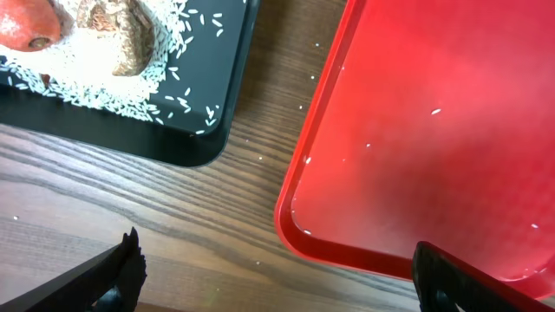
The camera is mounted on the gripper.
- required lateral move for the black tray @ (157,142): Left
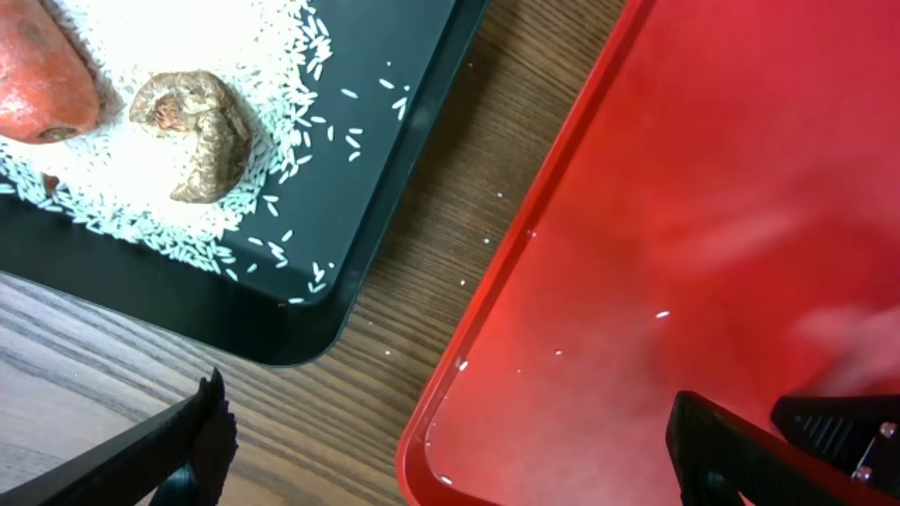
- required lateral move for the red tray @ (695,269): Right
